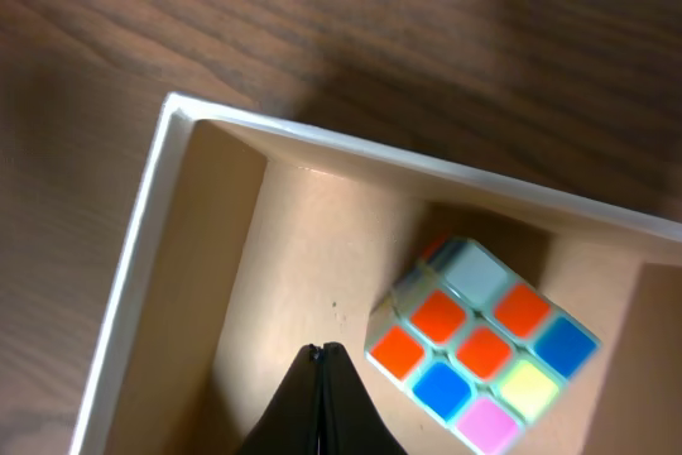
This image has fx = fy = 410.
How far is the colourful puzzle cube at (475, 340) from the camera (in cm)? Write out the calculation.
True size ~ 5.4 cm
Endpoints: (423, 406), (524, 281)
Size in pixels = sqrt((524 - 423)**2 + (406 - 281)**2) = 161 px
Distance = focal length * true size / size in pixels = 410 * 5.4 / 161 = 13.8 cm
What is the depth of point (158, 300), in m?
0.12
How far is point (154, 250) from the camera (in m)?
0.11
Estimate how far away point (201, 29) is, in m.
0.21
